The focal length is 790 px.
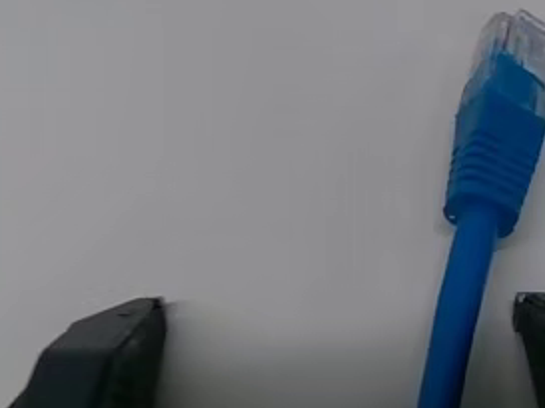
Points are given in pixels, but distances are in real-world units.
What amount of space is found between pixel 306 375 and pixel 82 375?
3.3 centimetres

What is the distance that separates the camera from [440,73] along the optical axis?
119 mm

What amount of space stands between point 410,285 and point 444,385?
18 mm

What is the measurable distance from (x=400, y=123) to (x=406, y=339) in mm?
33

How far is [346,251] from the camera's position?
0.105 meters

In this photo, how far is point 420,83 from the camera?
0.387 feet

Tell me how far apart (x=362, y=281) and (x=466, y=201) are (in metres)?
0.017

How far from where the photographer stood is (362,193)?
0.109 m

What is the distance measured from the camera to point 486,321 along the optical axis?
0.333ft

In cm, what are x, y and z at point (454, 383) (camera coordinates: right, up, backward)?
(2.0, -2.0, -8.8)

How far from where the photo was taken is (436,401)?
0.087 meters

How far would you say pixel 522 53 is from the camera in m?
0.113

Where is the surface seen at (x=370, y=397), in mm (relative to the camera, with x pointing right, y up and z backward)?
(12, -24, -95)

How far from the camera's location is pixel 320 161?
112 mm

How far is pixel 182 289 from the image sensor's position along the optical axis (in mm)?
103

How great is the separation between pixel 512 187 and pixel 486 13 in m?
0.037

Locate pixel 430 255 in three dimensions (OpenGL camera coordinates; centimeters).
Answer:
(2.1, -0.7, -10.5)
